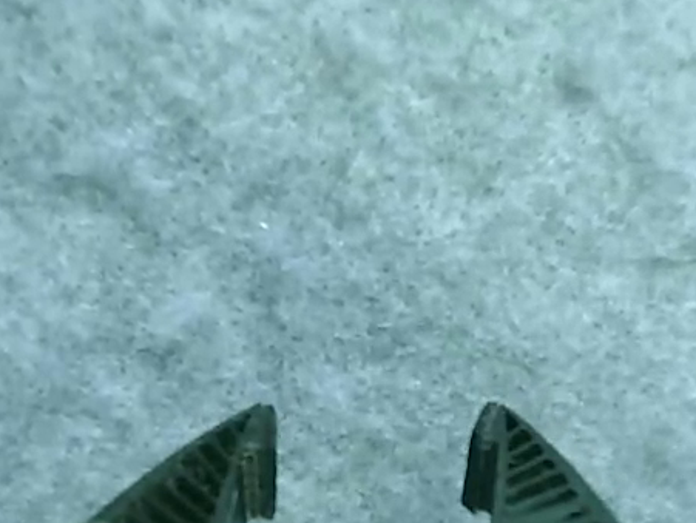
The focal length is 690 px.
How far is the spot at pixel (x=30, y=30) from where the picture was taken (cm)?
13.1
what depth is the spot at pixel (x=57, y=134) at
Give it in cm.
13.1
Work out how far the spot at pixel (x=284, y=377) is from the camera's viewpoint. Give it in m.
0.134
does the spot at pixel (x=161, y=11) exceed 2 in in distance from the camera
yes
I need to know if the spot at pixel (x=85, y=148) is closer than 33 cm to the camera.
yes
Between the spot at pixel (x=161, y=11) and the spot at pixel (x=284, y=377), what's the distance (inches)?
2.9
